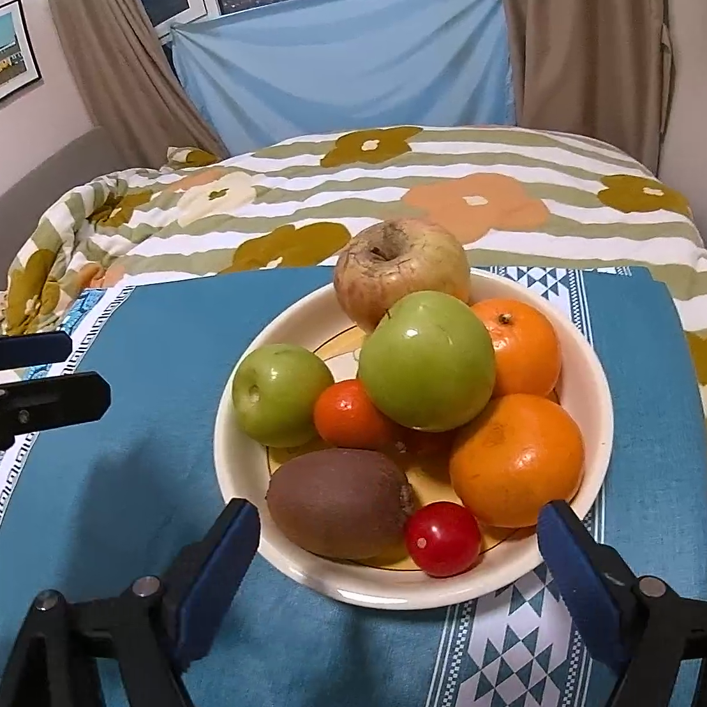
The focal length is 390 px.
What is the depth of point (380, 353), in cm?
14.6
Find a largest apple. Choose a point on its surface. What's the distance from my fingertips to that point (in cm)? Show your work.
Where the fingertips would meet: pixel (397, 508), depth ≈ 12.9 cm
Largest apple: pixel (400, 267), depth ≈ 17.7 cm
Forward = object depth - fingertip depth = 17.7 - 12.9 = 4.8 cm
Right of the fingertips ≈ 0.2 cm
Down from the fingertips ≈ -9.9 cm
Distance = √(forward² + right² + down²) = √(4.8² + 0.2² + (-9.9)²) = 11.0 cm
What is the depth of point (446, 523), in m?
0.15
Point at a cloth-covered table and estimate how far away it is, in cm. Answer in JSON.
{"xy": [152, 473], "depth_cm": 21.9}
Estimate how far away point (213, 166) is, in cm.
104.7
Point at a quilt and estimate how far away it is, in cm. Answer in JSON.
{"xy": [457, 180], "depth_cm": 73.3}
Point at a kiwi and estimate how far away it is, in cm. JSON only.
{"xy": [340, 503], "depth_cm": 15.0}
